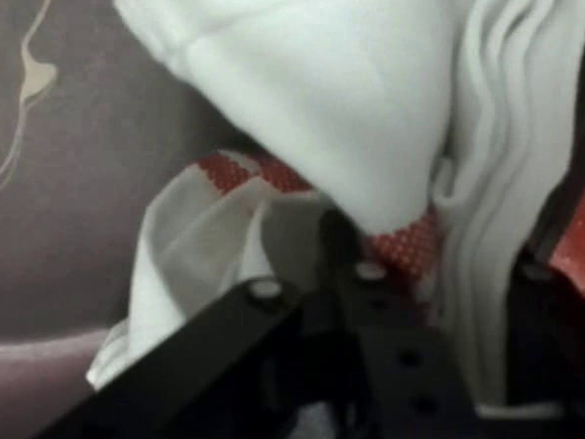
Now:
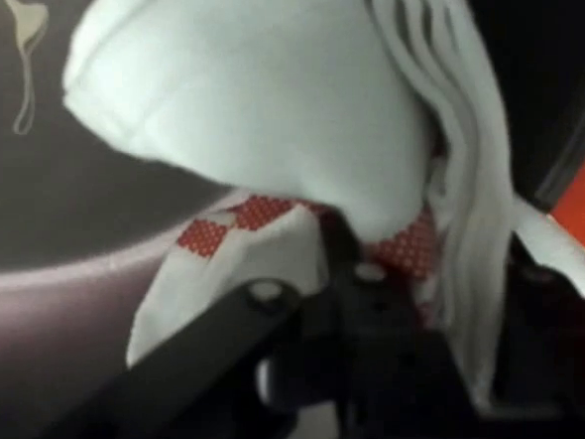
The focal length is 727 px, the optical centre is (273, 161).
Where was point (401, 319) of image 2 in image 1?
on the gripper
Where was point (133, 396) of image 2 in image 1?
on the gripper
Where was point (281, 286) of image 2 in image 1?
on the gripper
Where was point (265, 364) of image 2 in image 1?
on the gripper
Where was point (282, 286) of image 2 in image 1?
on the gripper
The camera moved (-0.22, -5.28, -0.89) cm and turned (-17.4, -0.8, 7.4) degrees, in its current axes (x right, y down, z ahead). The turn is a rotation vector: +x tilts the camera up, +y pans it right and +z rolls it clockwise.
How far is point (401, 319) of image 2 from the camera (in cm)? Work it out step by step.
Same point in image 1: it moves with the camera, so can't triangulate
Depth ≈ 11.1 cm
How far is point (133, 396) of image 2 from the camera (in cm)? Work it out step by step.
Same point in image 1: it moves with the camera, so can't triangulate
Depth ≈ 9.7 cm
